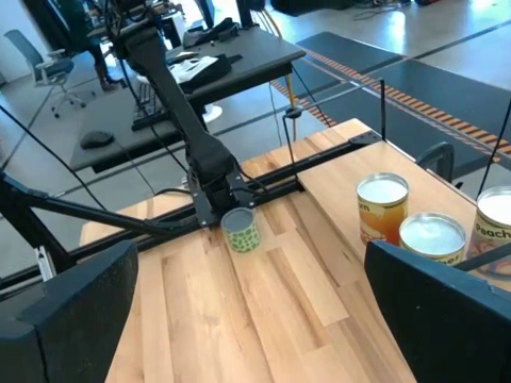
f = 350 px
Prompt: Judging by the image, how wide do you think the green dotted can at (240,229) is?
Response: ~6.1 cm

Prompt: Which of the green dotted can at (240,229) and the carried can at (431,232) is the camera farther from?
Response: the green dotted can

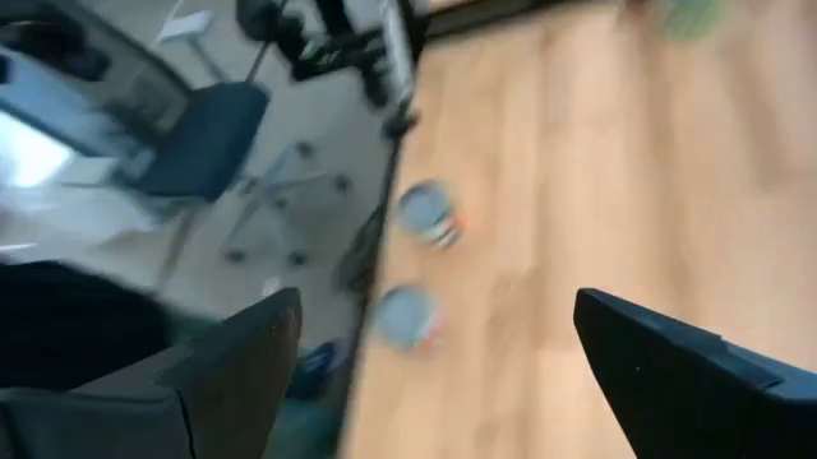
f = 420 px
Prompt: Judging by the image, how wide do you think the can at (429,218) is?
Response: ~5.6 cm

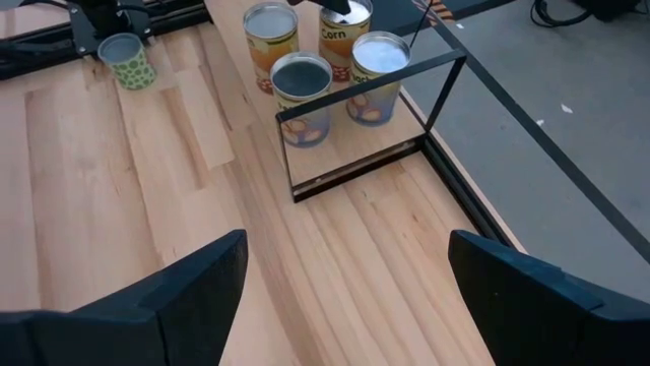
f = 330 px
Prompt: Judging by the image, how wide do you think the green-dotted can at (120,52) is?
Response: ~5.4 cm

